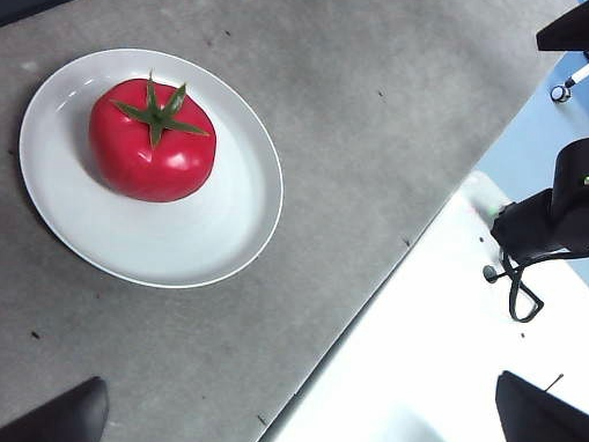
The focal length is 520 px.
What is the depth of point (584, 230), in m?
0.456
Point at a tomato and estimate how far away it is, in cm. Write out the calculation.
Position in the image: (152, 137)
Edges: (130, 80), (175, 199)
Span in pixels = sqrt((175 - 130)^2 + (199 - 80)^2) = 127 px
True span ≈ 8.1 cm
Distance = focal length * true span / span in pixels = 520 * 8.1 / 127 = 33.2 cm
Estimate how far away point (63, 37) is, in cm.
39.0
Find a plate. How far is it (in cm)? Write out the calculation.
Position in the image: (193, 241)
Edges: (28, 107), (273, 229)
Span in pixels = sqrt((273 - 28)^2 + (229 - 107)^2) = 274 px
True span ≈ 18.7 cm
Distance = focal length * true span / span in pixels = 520 * 18.7 / 274 = 35.5 cm
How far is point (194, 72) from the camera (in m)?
0.417
